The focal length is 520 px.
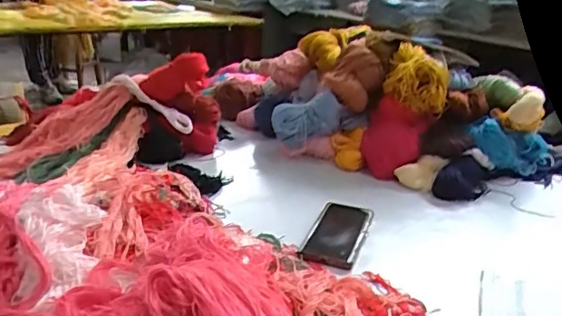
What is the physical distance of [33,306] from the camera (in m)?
0.494

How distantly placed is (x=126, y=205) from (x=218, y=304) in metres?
0.297

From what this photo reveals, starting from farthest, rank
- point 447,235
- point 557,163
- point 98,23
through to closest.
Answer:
point 98,23 → point 557,163 → point 447,235

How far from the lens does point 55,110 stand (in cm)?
103.3

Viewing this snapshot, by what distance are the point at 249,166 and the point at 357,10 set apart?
2.039 meters

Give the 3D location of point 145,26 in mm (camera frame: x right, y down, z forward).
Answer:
(-672, -649, 2578)

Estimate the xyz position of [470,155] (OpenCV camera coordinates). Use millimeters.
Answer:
(346, -4, 949)

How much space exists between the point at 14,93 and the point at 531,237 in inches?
75.54

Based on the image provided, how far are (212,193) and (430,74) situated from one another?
45.6cm

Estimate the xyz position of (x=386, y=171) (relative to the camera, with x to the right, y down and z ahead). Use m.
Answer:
(0.193, 0.024, 0.949)

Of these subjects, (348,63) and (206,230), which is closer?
(206,230)

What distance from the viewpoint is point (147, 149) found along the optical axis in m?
0.949

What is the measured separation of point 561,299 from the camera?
2.072ft

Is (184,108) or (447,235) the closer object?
(447,235)

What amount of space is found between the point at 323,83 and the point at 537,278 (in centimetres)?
53.3

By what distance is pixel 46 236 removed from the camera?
0.560 metres

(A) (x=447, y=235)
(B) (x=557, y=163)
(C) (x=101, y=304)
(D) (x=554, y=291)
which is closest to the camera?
(C) (x=101, y=304)

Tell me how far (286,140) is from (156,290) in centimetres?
60.4

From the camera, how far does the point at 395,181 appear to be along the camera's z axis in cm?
94.2

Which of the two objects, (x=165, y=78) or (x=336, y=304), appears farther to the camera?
(x=165, y=78)

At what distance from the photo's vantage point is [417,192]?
3.013 feet

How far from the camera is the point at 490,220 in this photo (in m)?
0.843

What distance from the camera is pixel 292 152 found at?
102.0cm
